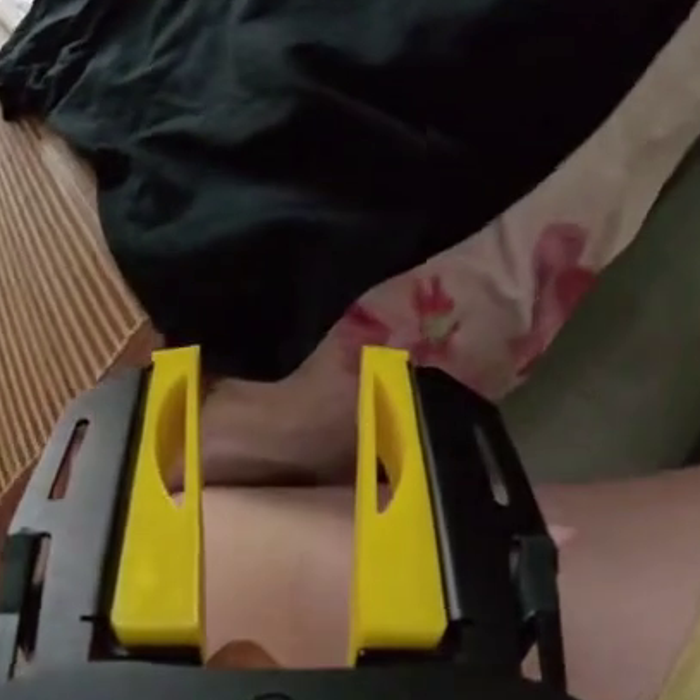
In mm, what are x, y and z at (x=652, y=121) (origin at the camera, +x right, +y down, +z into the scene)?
(191, -137, 252)

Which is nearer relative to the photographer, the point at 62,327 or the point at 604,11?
the point at 604,11

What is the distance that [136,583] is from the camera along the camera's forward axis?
0.064 m

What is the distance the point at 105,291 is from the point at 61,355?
5.6 centimetres

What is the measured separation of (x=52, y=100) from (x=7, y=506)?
0.370 metres

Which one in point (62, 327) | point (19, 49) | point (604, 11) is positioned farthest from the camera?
point (19, 49)

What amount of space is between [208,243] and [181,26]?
0.729ft

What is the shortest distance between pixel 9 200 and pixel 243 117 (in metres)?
0.293

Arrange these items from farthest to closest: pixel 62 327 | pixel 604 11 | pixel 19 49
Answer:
1. pixel 19 49
2. pixel 62 327
3. pixel 604 11

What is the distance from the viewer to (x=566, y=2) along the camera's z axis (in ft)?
0.698

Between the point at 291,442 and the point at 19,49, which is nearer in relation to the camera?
the point at 291,442

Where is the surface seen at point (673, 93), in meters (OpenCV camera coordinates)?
(0.210, -0.157, 0.248)

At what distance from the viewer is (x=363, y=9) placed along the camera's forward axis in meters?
0.245

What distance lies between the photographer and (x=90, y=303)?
0.939 feet

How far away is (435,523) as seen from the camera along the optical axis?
0.081m

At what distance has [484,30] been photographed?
21.9 centimetres

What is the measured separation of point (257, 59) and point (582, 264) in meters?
0.236

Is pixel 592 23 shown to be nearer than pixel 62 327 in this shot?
Yes

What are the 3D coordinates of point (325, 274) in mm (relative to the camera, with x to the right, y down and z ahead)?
(-11, -36, 227)

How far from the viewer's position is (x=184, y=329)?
0.786 ft

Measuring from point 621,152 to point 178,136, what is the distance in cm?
27.4

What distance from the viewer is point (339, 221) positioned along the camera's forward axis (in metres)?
0.225

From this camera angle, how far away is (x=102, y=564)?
0.065 metres
